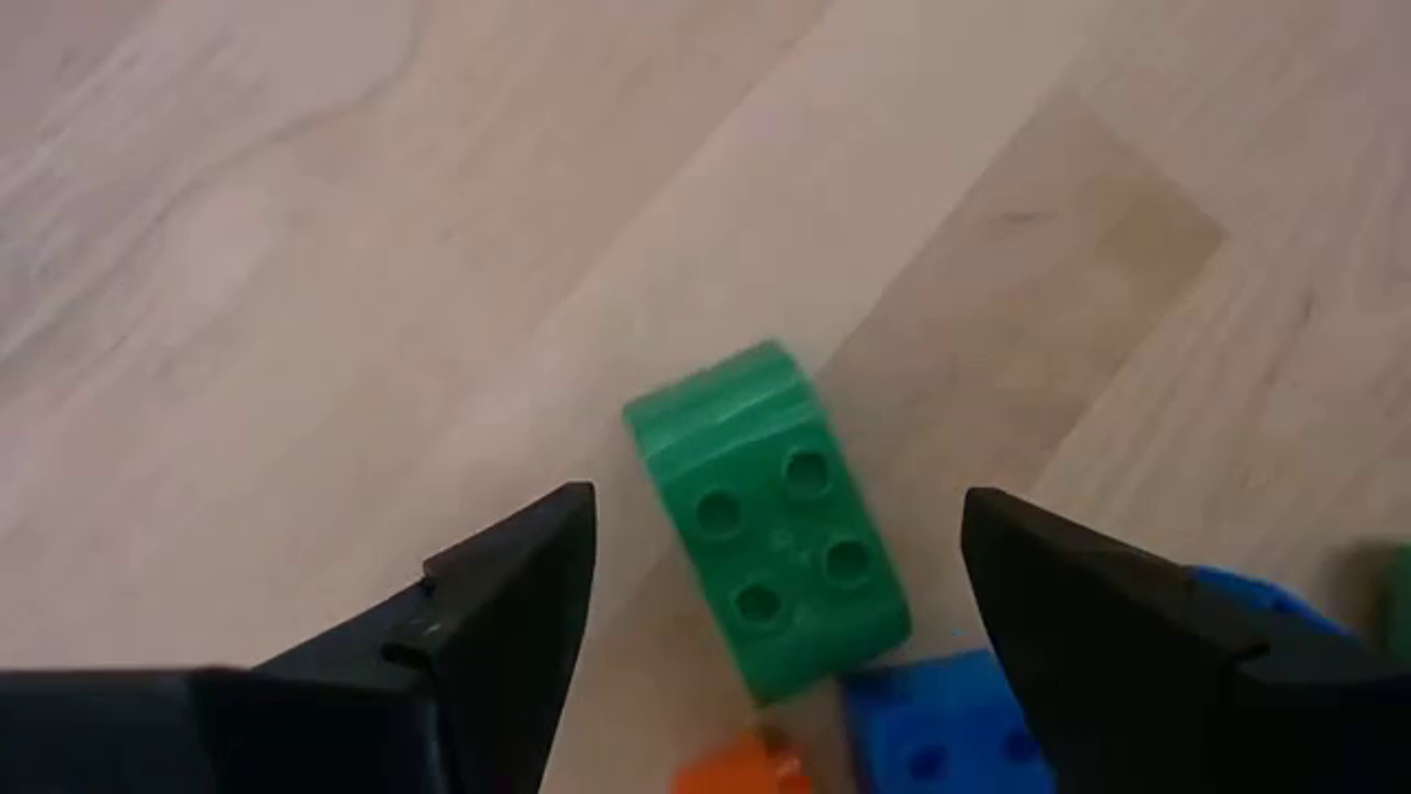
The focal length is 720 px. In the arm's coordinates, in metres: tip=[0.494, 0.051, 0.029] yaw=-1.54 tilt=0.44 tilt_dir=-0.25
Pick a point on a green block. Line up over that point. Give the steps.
Green block: at (741, 455)
Where the gripper would land: (762, 521)
Offset right in the picture ≈ -0.003 m
Offset up in the picture ≈ 0.011 m
Picture right, in the arm's axes = (cos(yaw), sin(yaw)) = (cos(-1.54), sin(-1.54)) = (0.031, -1.000)
Picture up, in the arm's axes = (-sin(yaw), cos(yaw)) = (1.000, 0.031)
Move = offset right · picture right + offset up · picture up = -0.003 · (0.031, -1.000) + 0.011 · (1.000, 0.031) = (0.011, 0.003) m
Goal = tip + move = (0.494, 0.051) + (0.011, 0.003) = (0.505, 0.054) m
Length of the move = √(0.011² + 0.003²) = 0.011 m
Already lined up (within 0.02 m)? 0.011 < 0.02, so yes
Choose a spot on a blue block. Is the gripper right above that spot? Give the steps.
Blue block: at (942, 739)
Where the gripper would land: (762, 521)
Offset right in the picture ≈ 0.032 m
Offset up in the picture ≈ -0.039 m
Picture right, in the arm's axes = (cos(yaw), sin(yaw)) = (cos(-1.54), sin(-1.54)) = (0.031, -1.000)
Picture up, in the arm's axes = (-sin(yaw), cos(yaw)) = (1.000, 0.031)
Move = offset right · picture right + offset up · picture up = 0.032 · (0.031, -1.000) + (-0.039) · (1.000, 0.031) = (-0.038, -0.033) m
Goal = tip + move = (0.494, 0.051) + (-0.038, -0.033) = (0.456, 0.018) m
Length of the move = √((-0.038)² + (-0.033)²) = 0.050 m
Lined up (within 0.02 m)? 0.050 ≥ 0.02, so no
